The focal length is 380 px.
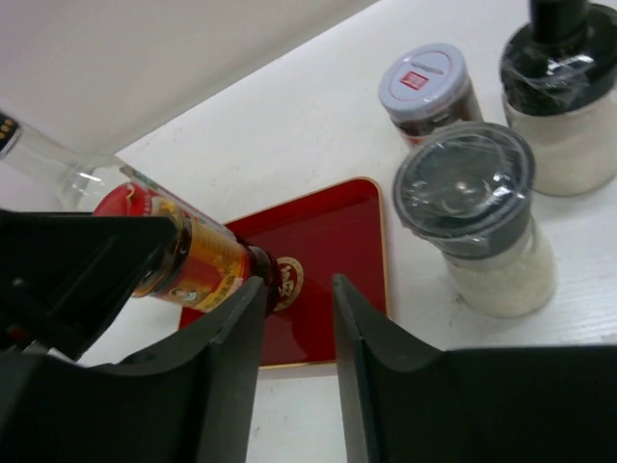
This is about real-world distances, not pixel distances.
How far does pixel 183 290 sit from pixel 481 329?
0.202m

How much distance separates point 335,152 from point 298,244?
0.370 ft

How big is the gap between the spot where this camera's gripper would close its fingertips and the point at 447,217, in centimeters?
7.2

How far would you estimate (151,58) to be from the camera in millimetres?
633

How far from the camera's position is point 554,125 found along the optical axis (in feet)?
0.691

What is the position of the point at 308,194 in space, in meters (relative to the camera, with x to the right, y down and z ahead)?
(-0.002, -0.041, 0.381)

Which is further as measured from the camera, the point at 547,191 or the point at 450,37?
the point at 450,37

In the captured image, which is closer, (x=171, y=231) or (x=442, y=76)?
(x=171, y=231)

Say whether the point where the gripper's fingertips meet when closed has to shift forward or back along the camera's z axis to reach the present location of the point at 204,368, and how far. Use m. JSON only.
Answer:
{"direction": "back", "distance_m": 0.071}

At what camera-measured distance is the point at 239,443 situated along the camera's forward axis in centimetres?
11.3

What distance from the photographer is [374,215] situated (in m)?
0.349

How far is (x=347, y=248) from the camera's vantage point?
1.147 feet

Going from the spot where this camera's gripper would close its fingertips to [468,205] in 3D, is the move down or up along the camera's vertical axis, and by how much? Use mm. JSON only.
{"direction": "up", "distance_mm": 32}

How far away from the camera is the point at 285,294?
0.365 meters

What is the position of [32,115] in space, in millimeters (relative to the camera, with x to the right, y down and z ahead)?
(-556, -239, 749)

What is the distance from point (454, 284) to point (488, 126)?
0.388 feet

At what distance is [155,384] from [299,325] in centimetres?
29.3

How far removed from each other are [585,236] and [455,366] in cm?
26.9

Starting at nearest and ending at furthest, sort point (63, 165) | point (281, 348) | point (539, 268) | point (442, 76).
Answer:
1. point (539, 268)
2. point (442, 76)
3. point (63, 165)
4. point (281, 348)

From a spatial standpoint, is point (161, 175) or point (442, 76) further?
point (161, 175)

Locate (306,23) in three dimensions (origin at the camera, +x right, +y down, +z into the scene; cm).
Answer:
(-0.6, -32.4, 57.7)

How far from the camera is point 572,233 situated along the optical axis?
254mm

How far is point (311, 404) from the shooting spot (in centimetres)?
30.3

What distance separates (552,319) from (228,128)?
48.3 centimetres

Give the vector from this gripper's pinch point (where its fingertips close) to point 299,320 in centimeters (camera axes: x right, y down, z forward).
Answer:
(-0.5, 5.8, 19.4)

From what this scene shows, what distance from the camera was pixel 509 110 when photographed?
225mm

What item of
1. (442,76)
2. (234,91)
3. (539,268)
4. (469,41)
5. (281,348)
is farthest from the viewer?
(234,91)
